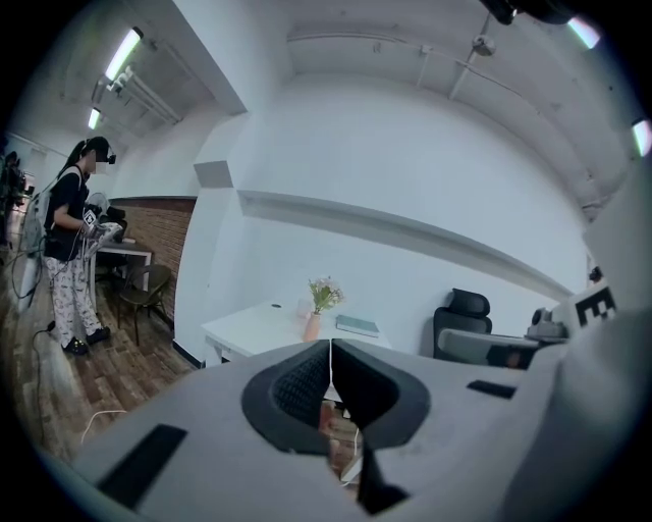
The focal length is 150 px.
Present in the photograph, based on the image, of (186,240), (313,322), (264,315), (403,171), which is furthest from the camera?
(186,240)

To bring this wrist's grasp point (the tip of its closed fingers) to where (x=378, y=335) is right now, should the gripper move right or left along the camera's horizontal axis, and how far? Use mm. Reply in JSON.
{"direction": "right", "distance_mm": 281}

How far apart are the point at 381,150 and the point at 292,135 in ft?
2.214

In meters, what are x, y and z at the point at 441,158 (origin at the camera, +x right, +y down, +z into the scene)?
(0.822, -0.737, 0.831)

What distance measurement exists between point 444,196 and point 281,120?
4.568 feet

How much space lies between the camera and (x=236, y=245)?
112.3cm

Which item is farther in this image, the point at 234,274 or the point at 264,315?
the point at 234,274

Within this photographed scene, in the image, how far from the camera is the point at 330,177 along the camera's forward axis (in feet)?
2.980

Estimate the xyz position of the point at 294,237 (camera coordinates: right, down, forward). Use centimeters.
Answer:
(-23.0, -16.9, 107.2)

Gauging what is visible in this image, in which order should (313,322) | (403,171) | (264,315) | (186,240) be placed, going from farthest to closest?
(186,240), (403,171), (264,315), (313,322)

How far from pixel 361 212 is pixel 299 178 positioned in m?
0.466

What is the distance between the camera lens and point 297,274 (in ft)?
3.444

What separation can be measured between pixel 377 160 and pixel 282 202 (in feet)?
2.419

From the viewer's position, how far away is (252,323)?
62.6 centimetres

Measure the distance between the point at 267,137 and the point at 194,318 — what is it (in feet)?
5.086

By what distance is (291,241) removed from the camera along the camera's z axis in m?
1.073

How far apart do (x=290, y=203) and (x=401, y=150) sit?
0.884 m

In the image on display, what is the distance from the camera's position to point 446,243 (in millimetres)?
943

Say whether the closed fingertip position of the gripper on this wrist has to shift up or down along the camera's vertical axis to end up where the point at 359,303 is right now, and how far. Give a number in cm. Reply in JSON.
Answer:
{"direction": "down", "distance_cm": 23.0}

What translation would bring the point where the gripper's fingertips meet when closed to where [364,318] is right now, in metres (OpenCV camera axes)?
(0.239, 0.334, 0.867)

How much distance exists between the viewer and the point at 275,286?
106.3 centimetres

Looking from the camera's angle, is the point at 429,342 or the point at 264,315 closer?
the point at 264,315

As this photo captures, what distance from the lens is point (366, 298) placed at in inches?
38.81

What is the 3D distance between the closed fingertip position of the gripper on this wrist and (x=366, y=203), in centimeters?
88.7

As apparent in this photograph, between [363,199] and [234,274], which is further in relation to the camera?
[234,274]

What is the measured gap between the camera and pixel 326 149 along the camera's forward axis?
3.049 feet

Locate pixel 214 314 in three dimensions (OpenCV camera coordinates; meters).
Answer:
(-0.875, 0.418, 1.000)
